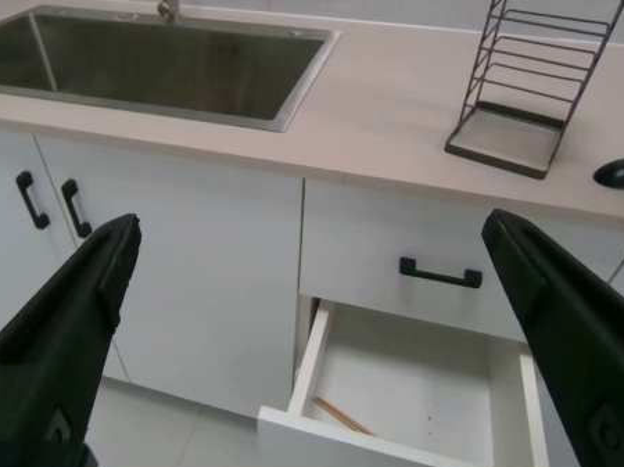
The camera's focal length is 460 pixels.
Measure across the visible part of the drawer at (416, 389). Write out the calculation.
Physical size: about 33.9 cm
Edge pixels: (294, 389), (537, 389)
Size in the image = 537 - 294 = 243 px
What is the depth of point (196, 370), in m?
0.913
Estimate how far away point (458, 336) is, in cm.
85.0
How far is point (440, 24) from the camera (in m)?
0.929
